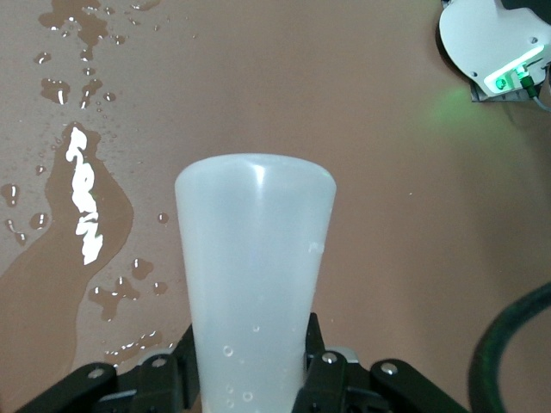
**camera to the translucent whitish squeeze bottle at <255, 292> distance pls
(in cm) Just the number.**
11.7

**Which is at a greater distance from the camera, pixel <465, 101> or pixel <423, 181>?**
pixel <465, 101>

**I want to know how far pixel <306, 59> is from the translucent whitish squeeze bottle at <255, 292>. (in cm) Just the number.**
37.5

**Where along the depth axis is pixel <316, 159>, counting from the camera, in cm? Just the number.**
38.9

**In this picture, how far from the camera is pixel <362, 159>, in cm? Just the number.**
41.3

